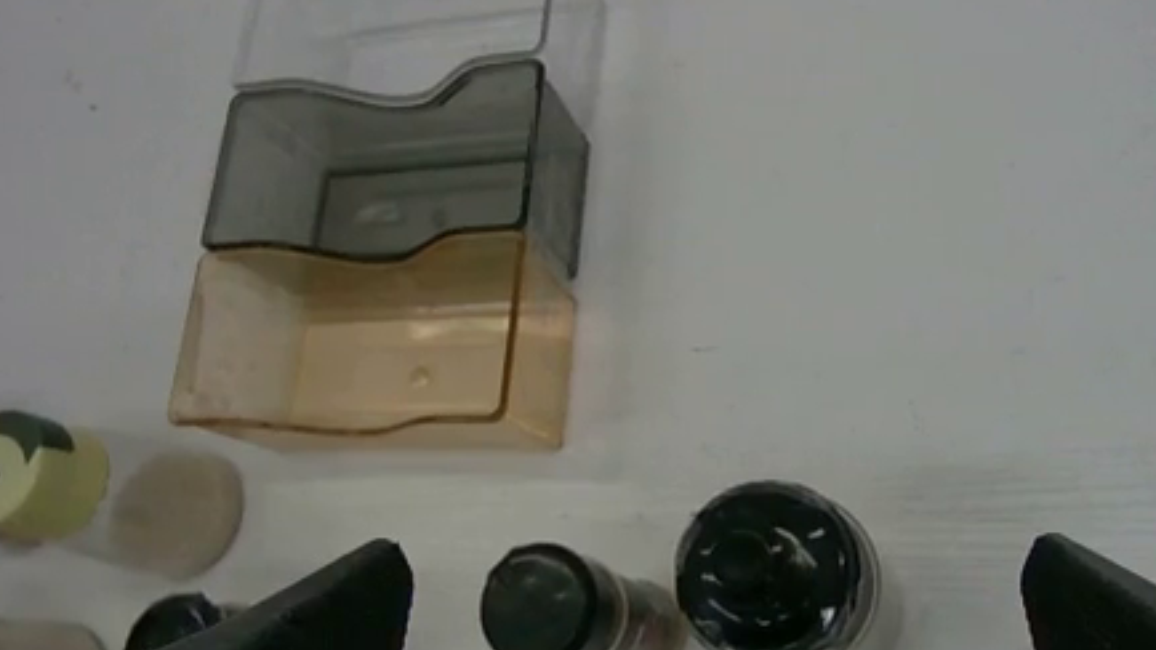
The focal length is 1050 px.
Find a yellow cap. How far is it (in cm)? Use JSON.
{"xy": [27, 475], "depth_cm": 40.1}
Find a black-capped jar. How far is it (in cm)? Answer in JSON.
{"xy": [787, 592], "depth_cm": 30.3}
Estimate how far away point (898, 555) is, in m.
0.413
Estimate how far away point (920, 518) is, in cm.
41.5
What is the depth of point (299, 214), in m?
0.523
